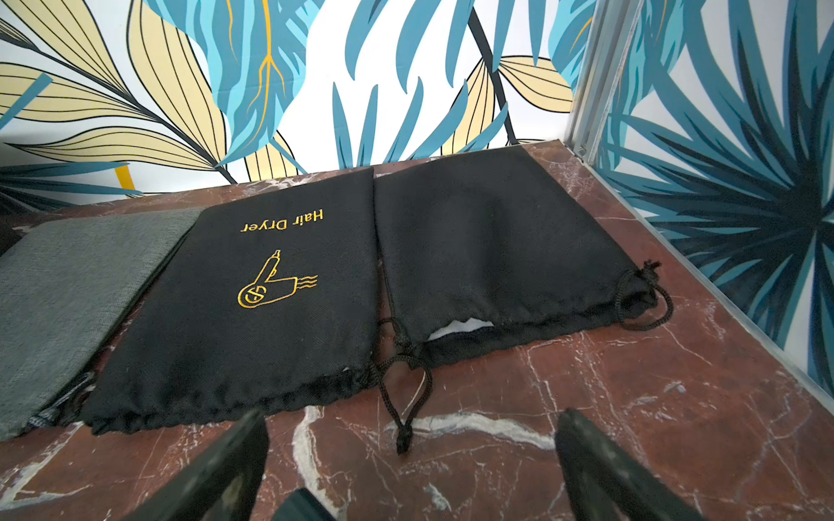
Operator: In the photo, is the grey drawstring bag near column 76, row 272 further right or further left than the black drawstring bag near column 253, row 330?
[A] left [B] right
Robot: [A] left
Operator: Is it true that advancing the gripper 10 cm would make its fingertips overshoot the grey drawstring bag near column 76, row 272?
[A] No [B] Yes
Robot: [A] No
